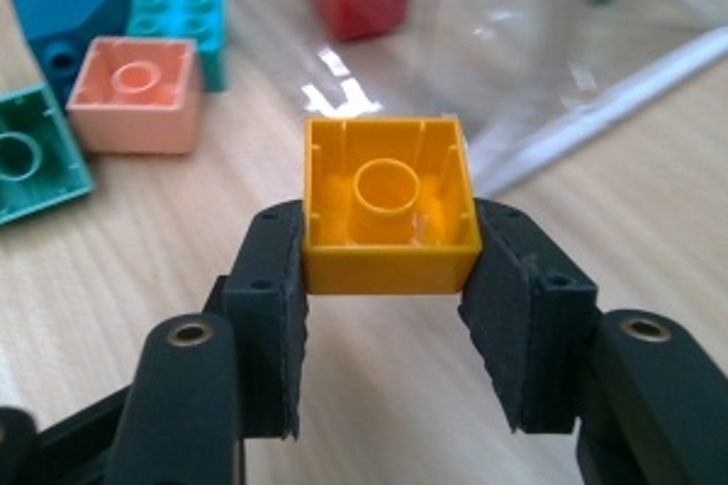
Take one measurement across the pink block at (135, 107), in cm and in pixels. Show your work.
Actual size ~ 3.5 cm
Endpoints: (135, 40), (135, 152)
Size in the image = 152 - 40 = 112 px
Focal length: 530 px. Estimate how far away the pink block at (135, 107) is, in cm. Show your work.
Depth = focal length * actual size / size in the image = 530 * 3.5 / 112 = 16.6 cm
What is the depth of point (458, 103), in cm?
19.5
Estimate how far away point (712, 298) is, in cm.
15.5
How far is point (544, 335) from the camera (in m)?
0.071
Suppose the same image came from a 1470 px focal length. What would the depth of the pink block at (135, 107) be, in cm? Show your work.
Depth = focal length * actual size / size in the image = 1470 * 3.5 / 112 = 45.9 cm
